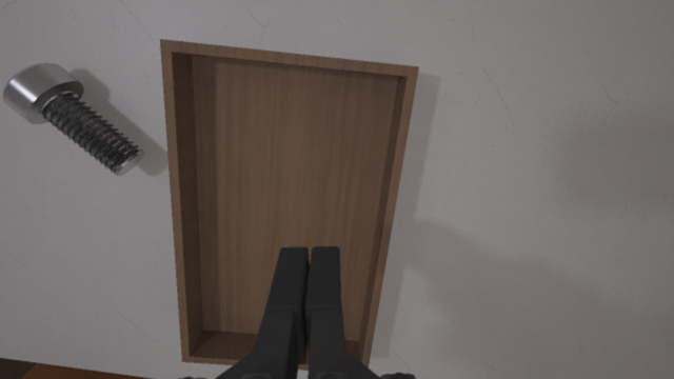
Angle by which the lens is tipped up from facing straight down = 19 degrees
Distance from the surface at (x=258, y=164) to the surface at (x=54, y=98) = 10cm
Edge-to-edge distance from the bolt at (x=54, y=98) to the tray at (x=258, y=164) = 2cm
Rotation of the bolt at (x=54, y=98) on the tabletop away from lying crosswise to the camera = 46 degrees
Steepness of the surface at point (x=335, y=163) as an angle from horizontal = 0 degrees
